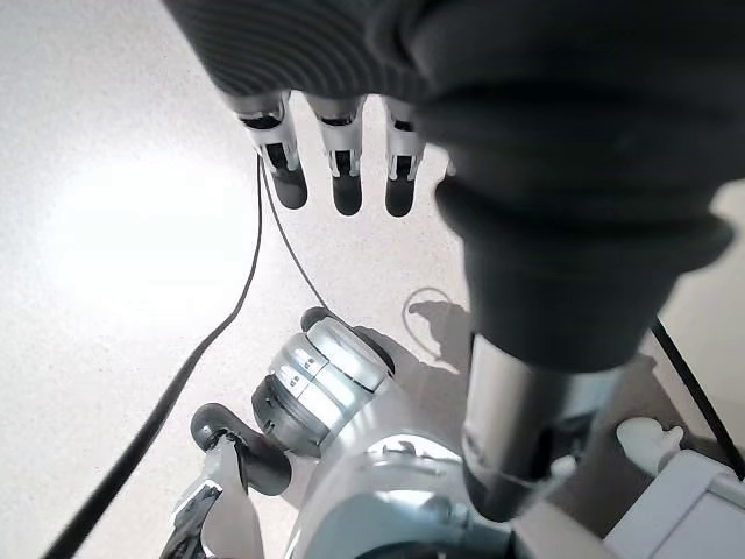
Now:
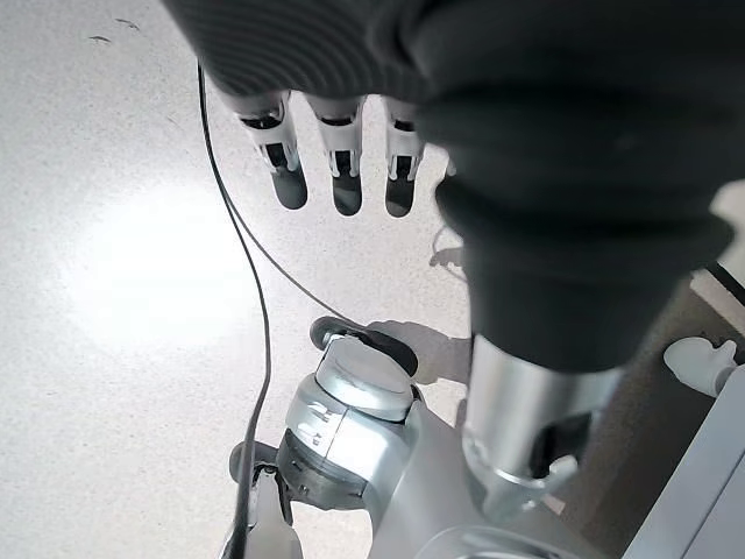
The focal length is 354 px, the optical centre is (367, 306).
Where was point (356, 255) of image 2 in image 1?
[362, 260]
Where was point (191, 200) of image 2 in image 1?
[226, 168]
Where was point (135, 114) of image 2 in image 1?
[198, 79]
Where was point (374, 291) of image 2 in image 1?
[370, 297]
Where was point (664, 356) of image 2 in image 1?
[616, 431]
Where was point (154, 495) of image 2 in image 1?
[101, 436]
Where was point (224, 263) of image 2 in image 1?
[239, 232]
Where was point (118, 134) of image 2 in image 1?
[176, 91]
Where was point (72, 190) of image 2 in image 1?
[118, 126]
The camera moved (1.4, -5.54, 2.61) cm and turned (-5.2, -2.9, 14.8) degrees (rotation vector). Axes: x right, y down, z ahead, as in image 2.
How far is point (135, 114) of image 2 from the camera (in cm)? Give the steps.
Match in image 1: (198, 79)
Lens distortion: small
With the camera's turn undone = (198, 79) rotated by (5.2, 2.9, -14.8) degrees = (153, 90)
Shift in y = 90 - 114 = -24 px
Pixels from centre = 90 - 306 = -216 px
Depth = (focal length * move down - pixels from centre * move ahead) / shift = (354 * (-5.54) - (-216) * 2.61) / (-24) = (-1961.16 - (-563.76)) / (-24) = -1397.4 / (-24) = 58.2 cm
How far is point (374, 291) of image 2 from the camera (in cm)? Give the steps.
Match in image 1: (370, 297)
Lens distortion: small
With the camera's turn undone = (370, 297) rotated by (5.2, 2.9, -14.8) degrees = (381, 262)
Shift in y = 262 - 291 = -29 px
Pixels from centre = 262 - 306 = -44 px
Depth = (focal length * move down - pixels from centre * move ahead) / shift = (354 * (-5.54) - (-44) * 2.61) / (-29) = (-1961.16 - (-114.84)) / (-29) = -1846.32 / (-29) = 63.7 cm
